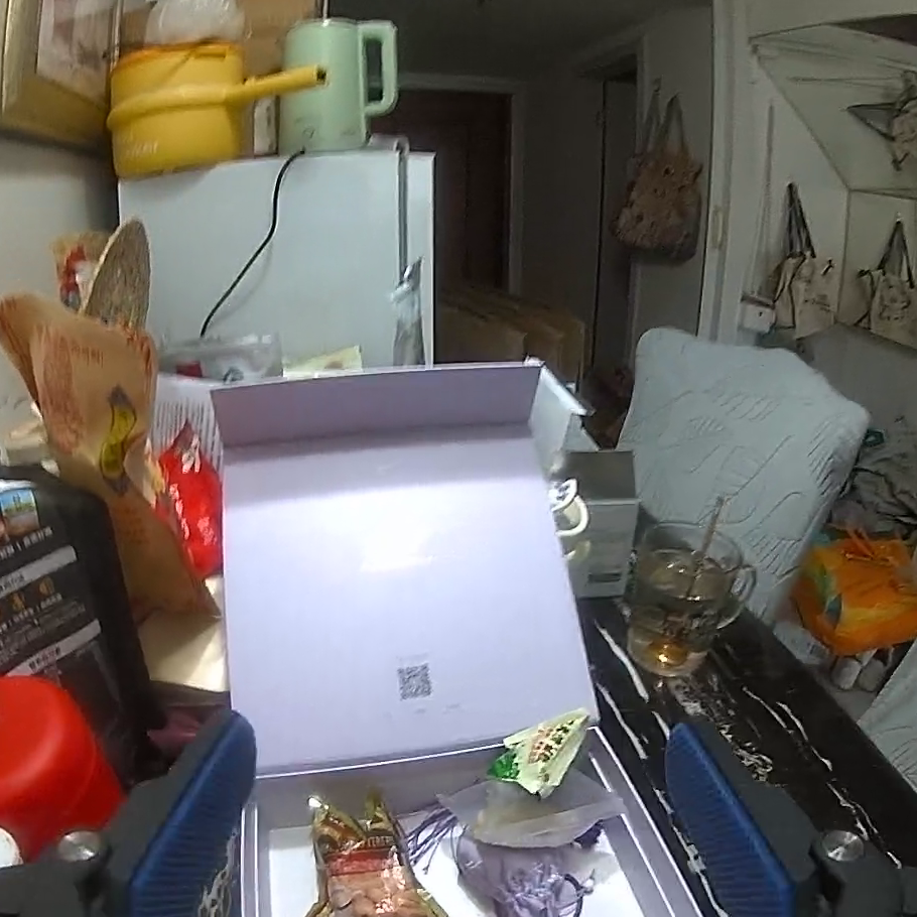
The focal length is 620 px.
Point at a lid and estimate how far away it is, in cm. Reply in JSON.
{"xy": [398, 603], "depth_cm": 38.1}
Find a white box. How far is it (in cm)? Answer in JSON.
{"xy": [387, 521], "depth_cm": 40.2}
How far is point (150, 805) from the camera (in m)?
0.082
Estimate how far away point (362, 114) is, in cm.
80.7
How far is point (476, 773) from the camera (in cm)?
36.4
